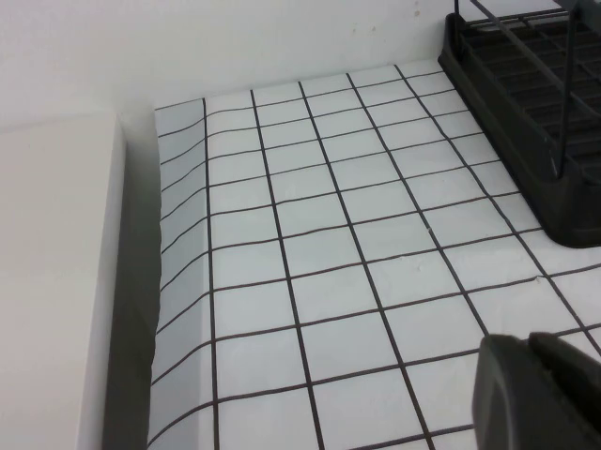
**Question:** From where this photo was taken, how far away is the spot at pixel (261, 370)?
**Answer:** 12.1 inches

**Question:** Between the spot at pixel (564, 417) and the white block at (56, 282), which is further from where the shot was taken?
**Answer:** The white block at (56, 282)

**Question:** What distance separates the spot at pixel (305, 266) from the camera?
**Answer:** 14.5 inches

